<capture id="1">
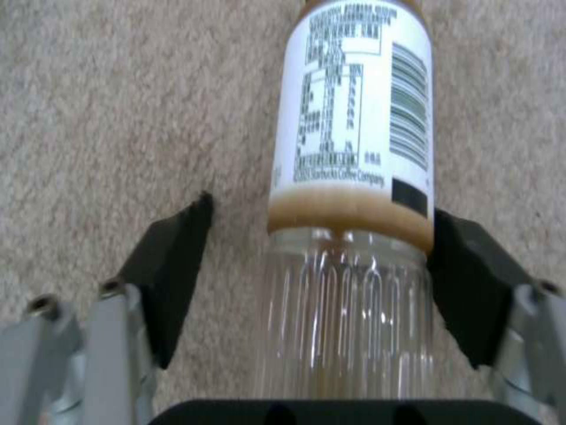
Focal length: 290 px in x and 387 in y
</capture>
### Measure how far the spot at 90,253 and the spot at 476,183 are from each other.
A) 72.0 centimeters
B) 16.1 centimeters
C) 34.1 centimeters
B

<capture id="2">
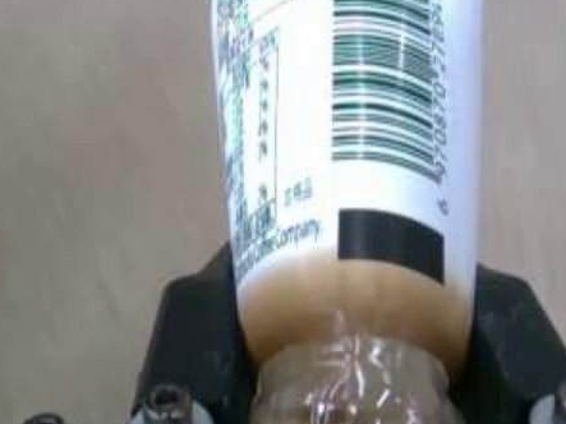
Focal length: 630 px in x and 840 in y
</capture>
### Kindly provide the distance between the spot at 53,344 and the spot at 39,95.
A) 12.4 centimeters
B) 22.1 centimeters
B

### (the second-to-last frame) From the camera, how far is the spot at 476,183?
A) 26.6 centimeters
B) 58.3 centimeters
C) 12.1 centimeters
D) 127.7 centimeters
C

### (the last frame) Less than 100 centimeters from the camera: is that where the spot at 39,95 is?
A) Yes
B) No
A

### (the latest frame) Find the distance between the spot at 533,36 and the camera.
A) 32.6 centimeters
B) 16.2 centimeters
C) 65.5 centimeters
C

